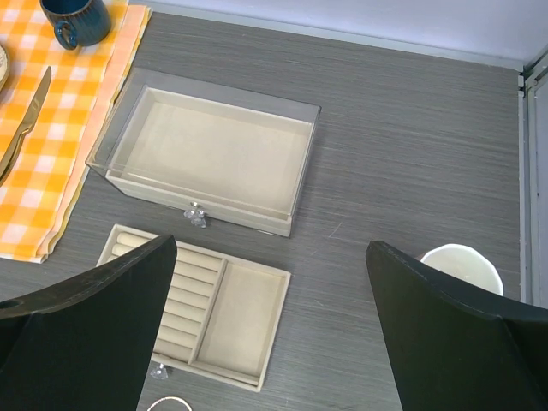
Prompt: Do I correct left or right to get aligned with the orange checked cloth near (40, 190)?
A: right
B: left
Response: B

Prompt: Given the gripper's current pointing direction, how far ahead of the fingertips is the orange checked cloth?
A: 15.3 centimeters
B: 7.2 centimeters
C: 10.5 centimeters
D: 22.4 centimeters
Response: D

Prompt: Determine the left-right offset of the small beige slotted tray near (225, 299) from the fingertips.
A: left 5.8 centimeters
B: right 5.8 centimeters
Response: A

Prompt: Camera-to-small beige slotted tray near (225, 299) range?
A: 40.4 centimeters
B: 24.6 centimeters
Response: A

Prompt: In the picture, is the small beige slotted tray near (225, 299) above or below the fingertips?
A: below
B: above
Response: A

